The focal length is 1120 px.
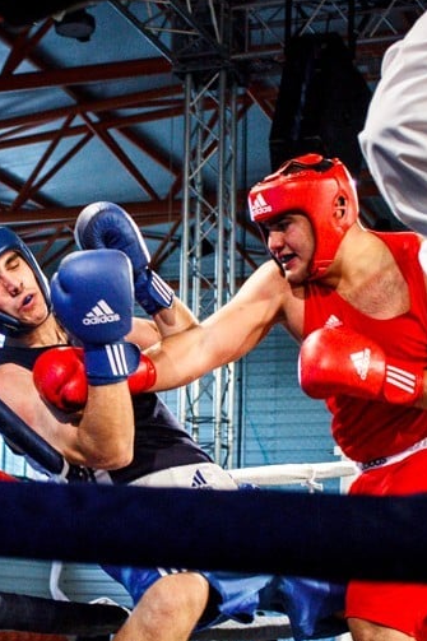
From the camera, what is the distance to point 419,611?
2.19 m

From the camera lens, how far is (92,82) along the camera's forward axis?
367 inches

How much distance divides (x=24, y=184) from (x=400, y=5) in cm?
605

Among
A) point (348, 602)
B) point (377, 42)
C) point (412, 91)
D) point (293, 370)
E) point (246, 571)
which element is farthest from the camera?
point (293, 370)

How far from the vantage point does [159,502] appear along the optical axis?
0.75 meters

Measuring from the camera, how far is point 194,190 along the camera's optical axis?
786cm

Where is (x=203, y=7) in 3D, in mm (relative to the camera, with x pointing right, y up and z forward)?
(-76, 2126, 7851)

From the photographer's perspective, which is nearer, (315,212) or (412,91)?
(412,91)

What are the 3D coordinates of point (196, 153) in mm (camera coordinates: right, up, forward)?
(-119, 1152, 7912)

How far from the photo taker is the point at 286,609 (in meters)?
2.59

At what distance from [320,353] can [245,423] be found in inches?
557

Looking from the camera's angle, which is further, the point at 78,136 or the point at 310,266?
the point at 78,136

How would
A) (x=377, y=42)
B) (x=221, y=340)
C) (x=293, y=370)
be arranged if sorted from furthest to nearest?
(x=293, y=370), (x=377, y=42), (x=221, y=340)

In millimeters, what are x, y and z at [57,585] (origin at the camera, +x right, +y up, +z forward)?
(-401, -684, 2848)

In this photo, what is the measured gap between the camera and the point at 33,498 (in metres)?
0.75

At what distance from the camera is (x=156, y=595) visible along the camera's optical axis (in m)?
2.22

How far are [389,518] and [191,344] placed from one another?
1.95 meters

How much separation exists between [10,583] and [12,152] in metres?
6.04

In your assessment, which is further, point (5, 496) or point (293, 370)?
point (293, 370)

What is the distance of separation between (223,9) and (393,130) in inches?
272

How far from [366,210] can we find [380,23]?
16.0 feet

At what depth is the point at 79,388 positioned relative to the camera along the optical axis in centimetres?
230

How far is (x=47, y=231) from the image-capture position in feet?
47.0
